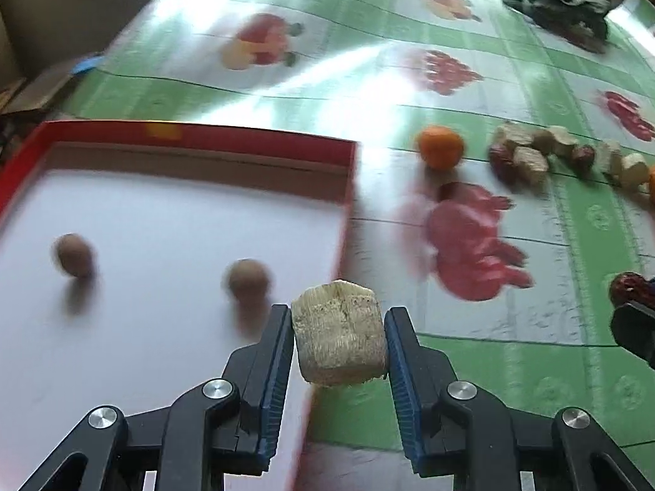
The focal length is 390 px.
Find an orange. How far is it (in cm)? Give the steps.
Location: (440, 145)
Edge pixels: (422, 129), (457, 164)
Span in the image = √((457 - 422)² + (164 - 129)²) = 49 px
Actual span ≈ 3.2 cm
Distance from the camera = focal length × actual span / span in the image = 390 × 3.2 / 49 = 25.5 cm
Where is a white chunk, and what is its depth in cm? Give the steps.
Location: (336, 317)
Edge pixels: (331, 282), (346, 384)
Span in the image = √((346 - 331)² + (384 - 282)²) = 103 px
Actual span ≈ 3.0 cm
Distance from the camera = focal length × actual span / span in the image = 390 × 3.0 / 103 = 11.4 cm
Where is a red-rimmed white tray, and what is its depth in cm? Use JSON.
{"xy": [20, 359], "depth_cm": 15.5}
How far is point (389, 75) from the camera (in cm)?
33.4
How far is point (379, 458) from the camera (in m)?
0.143
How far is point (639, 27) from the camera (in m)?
0.438
